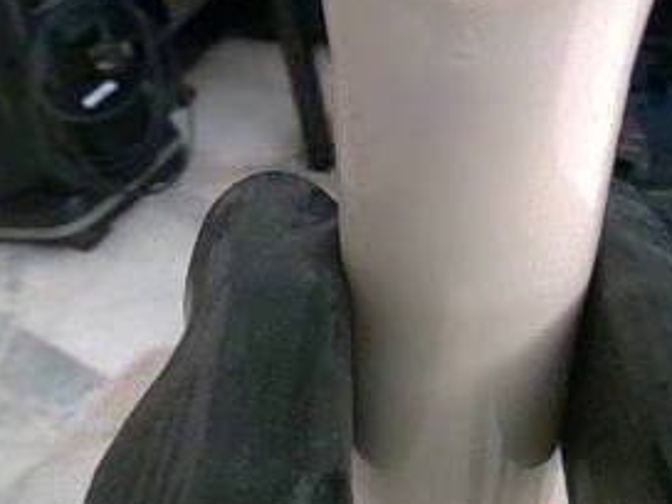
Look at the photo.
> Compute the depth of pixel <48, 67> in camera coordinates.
Approx. 1180 millimetres.
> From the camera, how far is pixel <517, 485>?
Approx. 92 millimetres.
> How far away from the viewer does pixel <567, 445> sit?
Approx. 89 millimetres.
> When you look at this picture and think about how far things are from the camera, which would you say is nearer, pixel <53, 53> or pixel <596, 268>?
Pixel <596, 268>.
